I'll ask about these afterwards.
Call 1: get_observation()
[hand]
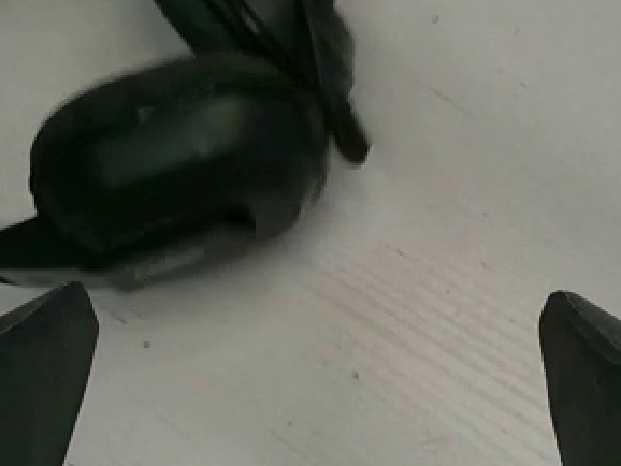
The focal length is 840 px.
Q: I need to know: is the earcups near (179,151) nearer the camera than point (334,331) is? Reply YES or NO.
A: YES.
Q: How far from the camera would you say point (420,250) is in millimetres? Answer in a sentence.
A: The depth is 290 millimeters.
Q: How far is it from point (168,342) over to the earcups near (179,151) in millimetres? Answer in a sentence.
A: That's roughly 86 millimeters.
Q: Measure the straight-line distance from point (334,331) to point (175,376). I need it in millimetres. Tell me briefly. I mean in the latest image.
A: About 55 millimeters, straight-line.
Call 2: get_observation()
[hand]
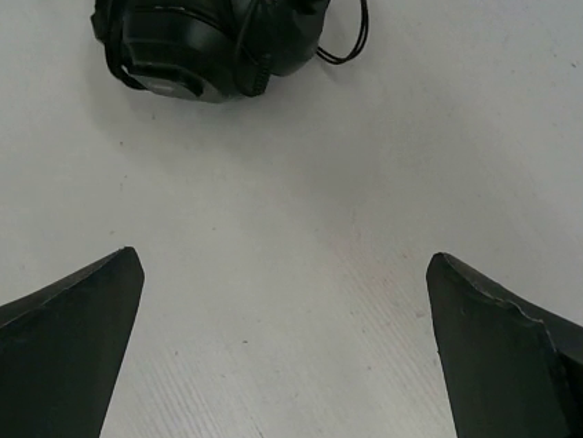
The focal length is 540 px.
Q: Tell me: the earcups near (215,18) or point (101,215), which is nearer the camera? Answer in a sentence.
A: It's the earcups near (215,18).
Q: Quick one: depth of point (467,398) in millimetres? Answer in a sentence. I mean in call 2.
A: I'd estimate 116 millimeters.
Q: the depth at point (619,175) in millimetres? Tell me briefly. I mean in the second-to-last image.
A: Estimated at 291 millimeters.
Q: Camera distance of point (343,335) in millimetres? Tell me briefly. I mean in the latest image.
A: Around 355 millimeters.
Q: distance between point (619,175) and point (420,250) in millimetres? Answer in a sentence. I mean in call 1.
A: They're about 76 millimeters apart.
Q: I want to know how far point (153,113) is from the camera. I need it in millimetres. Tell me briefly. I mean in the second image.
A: Somewhere near 398 millimeters.
